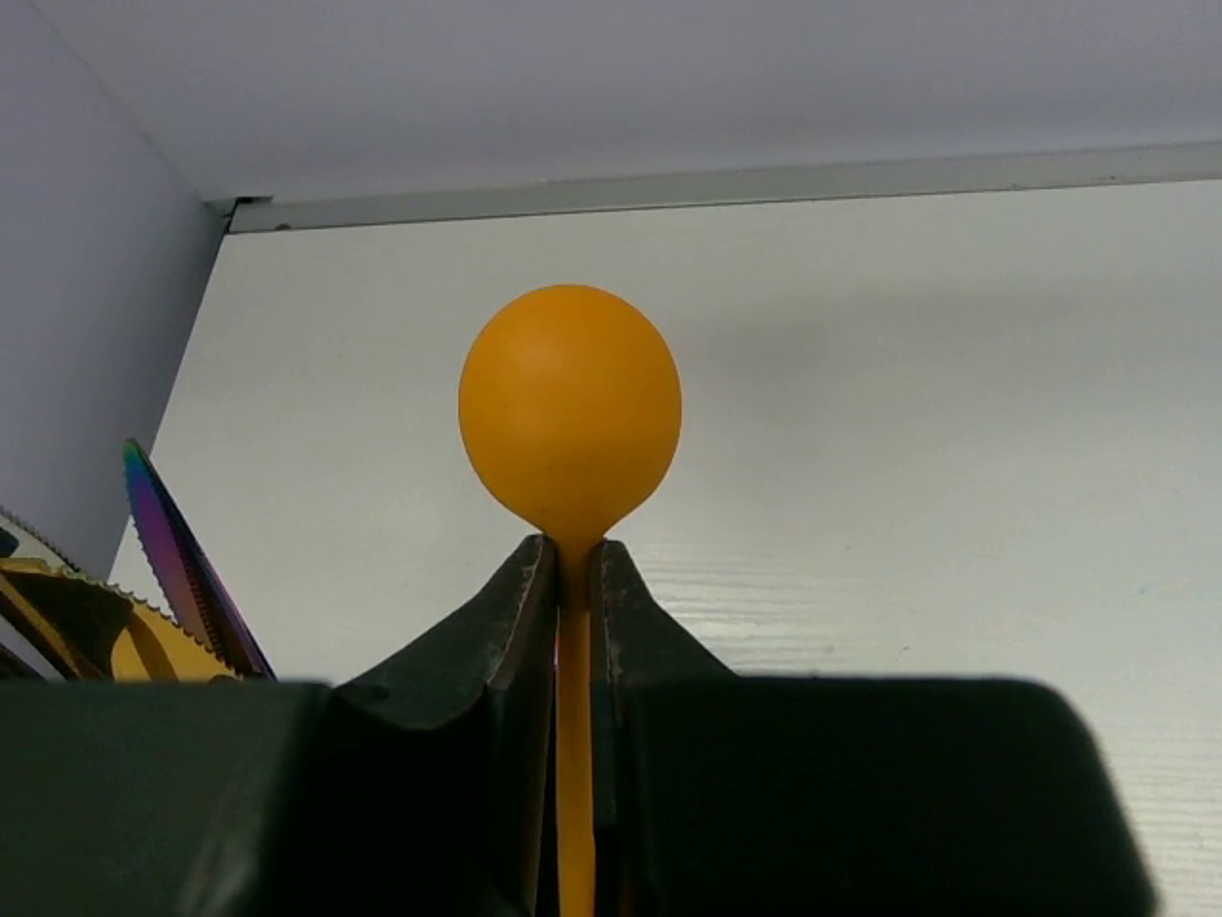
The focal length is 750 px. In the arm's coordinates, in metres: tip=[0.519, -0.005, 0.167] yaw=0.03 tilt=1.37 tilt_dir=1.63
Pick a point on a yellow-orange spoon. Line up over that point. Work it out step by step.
Yellow-orange spoon: at (569, 402)
Going straight down, the gripper lands at: (575, 554)
Gap right in the image ≈ 0.004 m
Gap up in the image ≈ 0.016 m
Image right, in the arm's axes = (cos(yaw), sin(yaw)) = (cos(0.03), sin(0.03)) = (1.000, 0.030)
Image up, in the arm's axes = (-sin(yaw), cos(yaw)) = (-0.030, 1.000)
Move = gap right × image right + gap up × image up = 0.004 × (1.000, 0.030) + 0.016 × (-0.030, 1.000) = (0.004, 0.016) m
New position = tip + move = (0.519, -0.005) + (0.004, 0.016) = (0.523, 0.011) m
Distance to move = √(0.004² + 0.016²) = 0.016 m
Lined up before moving (within 0.02 m)? 0.016 < 0.02, so yes
